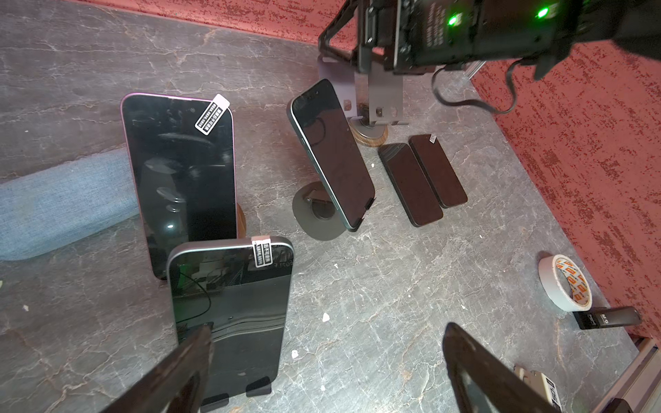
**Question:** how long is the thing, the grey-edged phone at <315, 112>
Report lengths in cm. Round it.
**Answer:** It's 14 cm long.

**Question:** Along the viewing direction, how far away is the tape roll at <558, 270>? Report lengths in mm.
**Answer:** Estimated at 458 mm.

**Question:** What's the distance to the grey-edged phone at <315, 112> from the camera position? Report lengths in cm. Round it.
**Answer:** Estimated at 23 cm.

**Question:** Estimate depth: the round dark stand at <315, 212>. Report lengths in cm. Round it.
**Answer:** 32 cm, roughly.

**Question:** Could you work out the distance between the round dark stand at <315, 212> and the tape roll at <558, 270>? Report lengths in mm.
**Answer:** Roughly 504 mm.

